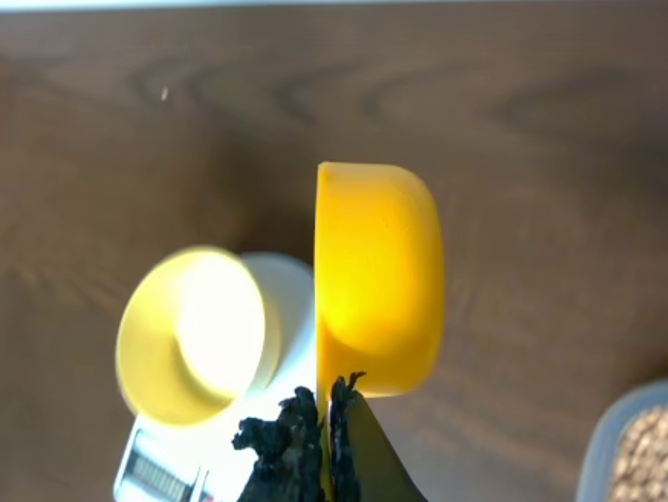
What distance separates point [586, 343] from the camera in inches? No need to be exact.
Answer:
12
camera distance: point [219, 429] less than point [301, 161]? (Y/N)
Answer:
Y
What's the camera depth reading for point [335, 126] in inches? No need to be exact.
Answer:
17
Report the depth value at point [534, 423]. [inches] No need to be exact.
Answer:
12
